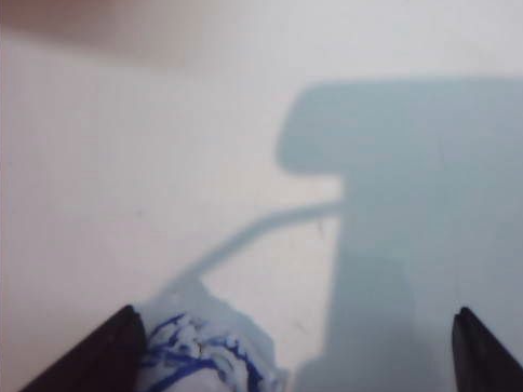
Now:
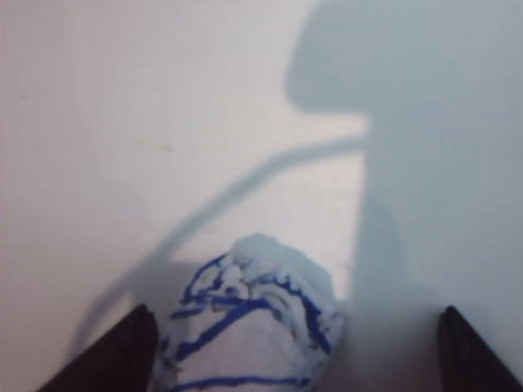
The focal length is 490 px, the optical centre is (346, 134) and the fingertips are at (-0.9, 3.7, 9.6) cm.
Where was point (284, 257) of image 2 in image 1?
[235, 322]
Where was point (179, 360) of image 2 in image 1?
out of view
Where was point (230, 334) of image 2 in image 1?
[177, 389]
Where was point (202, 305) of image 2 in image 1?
[156, 359]
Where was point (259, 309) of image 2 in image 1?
[207, 368]
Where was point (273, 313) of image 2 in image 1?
[219, 374]
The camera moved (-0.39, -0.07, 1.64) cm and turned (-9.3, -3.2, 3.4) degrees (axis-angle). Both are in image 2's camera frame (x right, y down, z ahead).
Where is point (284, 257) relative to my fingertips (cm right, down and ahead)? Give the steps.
In image 1: (235, 322)
Lens distortion: small
Corrected for the turn = (235, 322) rotated by (9.3, 3.2, -3.4) degrees = (276, 239)
Disparity in y = 239 − 257 = -18 px
Pixels from centre = 239 − 134 = 105 px
Depth = (focal length × move down − pixels from centre × move ahead) / disparity = (490 × (-0.07) − 105 × 1.64) / (-18) = (-34.3 − 172.2) / (-18) = -206.5 / (-18) = 11.5 cm
Right of the camera = (x − centre x) × depth / focal length = (284 − 346) × 11.5 / 490 = -1.5 cm
Down from the camera = (y − centre y) × depth / focal length = (257 − 134) × 11.5 / 490 = 2.9 cm
From the fingertips = (right, down, depth) − fingertips = (-1.5, 2.9, 11.5) − (-0.9, 3.7, 9.6) = (-0.6, -0.8, 1.9) cm
Would the fingertips close on that exact spot? no
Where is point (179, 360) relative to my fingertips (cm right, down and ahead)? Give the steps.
In image 1: out of view, so can't triangulate
Estimated depth ≈ 8.9 cm
Right of the camera = (x − centre x) × depth / focal length = (179 − 346) × 8.9 / 490 = -3.0 cm
Down from the camera = (y − centre y) × depth / focal length = (360 − 134) × 8.9 / 490 = 4.1 cm
From the fingertips = (right, down, depth) − fingertips = (-3.0, 4.1, 8.9) − (-0.9, 3.7, 9.6) = (-2.1, 0.4, -0.7) cm
Would the fingertips close on that exact spot? maybe
